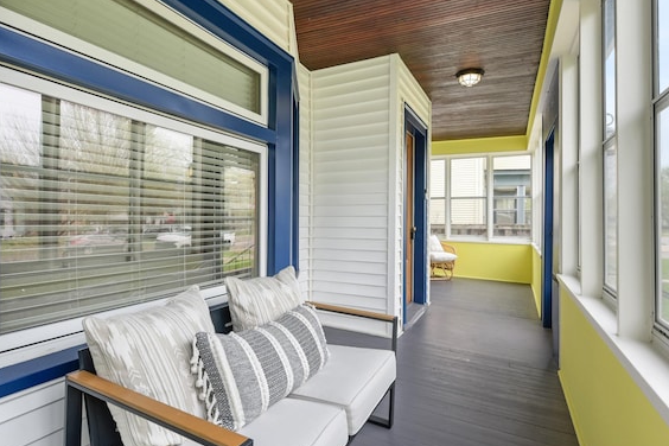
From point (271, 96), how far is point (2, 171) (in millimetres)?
1781

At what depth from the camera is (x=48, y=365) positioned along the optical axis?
1.25 metres

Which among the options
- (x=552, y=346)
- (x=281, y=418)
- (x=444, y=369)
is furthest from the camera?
(x=552, y=346)

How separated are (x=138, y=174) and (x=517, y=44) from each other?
353 centimetres

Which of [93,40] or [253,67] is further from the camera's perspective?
[253,67]

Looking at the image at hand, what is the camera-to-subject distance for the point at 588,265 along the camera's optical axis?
2269 mm

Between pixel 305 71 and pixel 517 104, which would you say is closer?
pixel 305 71

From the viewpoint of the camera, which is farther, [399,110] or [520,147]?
[520,147]

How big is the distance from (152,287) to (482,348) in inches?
121

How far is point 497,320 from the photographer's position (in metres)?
4.58

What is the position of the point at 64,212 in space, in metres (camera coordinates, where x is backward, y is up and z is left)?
(-1.42, 0.04, 1.09)

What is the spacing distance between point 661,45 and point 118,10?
217 centimetres

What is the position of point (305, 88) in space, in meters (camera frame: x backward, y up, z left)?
(-4.04, 1.50, 0.33)

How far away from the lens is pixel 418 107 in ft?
15.0

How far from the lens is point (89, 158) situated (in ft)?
4.96

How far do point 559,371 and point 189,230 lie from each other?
3.04 m

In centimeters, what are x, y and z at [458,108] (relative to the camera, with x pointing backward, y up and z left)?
(-552, 170, -183)

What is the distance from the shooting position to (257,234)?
269 centimetres

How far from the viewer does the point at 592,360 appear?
1.87 meters

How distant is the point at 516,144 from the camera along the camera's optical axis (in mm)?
7350

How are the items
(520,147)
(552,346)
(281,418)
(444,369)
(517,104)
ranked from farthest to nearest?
(520,147)
(517,104)
(552,346)
(444,369)
(281,418)

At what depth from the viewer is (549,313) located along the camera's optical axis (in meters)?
4.34

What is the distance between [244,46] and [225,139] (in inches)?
25.1
